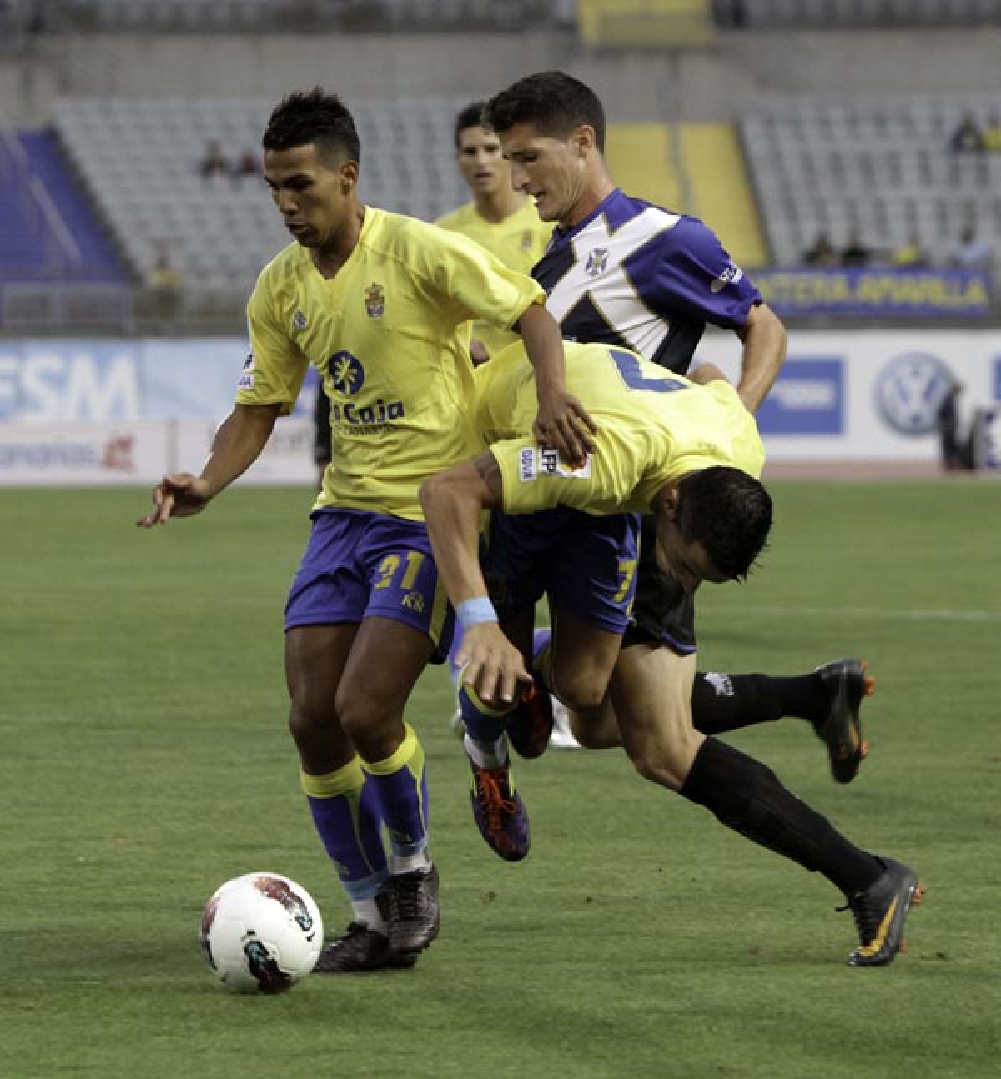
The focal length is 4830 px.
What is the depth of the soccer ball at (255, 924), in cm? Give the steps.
Edges: (200, 932), (324, 932)
True size ≈ 27.2 cm
Apparent size = 324 - 200 = 124 px
Depth = focal length × true size / apparent size = 4830 × 27.2 / 124 = 1059.5 cm
